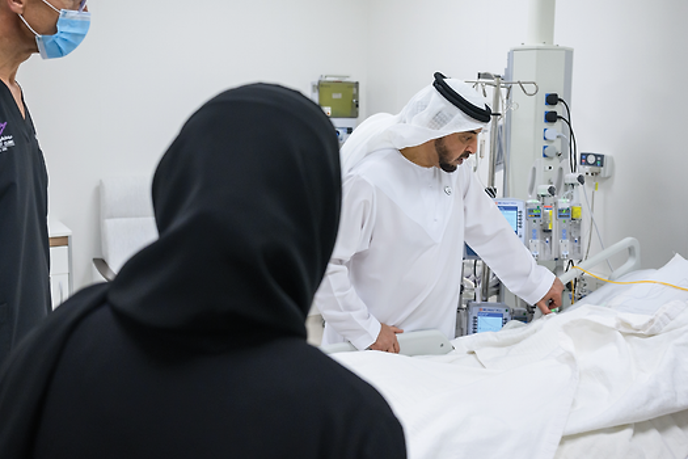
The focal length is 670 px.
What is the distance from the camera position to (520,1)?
4.30 m

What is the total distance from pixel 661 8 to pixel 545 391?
8.48ft

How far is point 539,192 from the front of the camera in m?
3.03

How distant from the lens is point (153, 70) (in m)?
5.08

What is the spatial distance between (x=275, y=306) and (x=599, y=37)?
3718 millimetres

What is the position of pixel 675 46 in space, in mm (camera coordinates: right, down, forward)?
(1711, -944, 3450)

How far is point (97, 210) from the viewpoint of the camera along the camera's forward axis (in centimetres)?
504

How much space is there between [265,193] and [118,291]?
18cm

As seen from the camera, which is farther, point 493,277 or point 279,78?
point 279,78

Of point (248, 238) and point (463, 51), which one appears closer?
point (248, 238)

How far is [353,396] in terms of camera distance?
66 centimetres

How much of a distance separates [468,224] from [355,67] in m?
3.64

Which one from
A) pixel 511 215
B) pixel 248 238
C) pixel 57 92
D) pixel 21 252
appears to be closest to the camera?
pixel 248 238

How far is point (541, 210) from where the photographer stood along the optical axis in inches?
118

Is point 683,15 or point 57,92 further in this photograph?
point 57,92

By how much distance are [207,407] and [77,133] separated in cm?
469

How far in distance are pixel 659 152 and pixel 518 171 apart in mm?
780

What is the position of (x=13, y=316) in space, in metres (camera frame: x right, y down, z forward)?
(-0.75, 0.20, 1.52)

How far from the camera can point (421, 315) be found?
248 cm

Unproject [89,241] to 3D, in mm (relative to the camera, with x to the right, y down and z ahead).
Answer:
(-1913, 93, 5016)

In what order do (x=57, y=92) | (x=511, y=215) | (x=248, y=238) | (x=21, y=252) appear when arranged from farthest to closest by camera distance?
1. (x=57, y=92)
2. (x=511, y=215)
3. (x=21, y=252)
4. (x=248, y=238)

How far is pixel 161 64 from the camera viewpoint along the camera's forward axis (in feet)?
16.8

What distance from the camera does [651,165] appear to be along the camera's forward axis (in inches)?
144
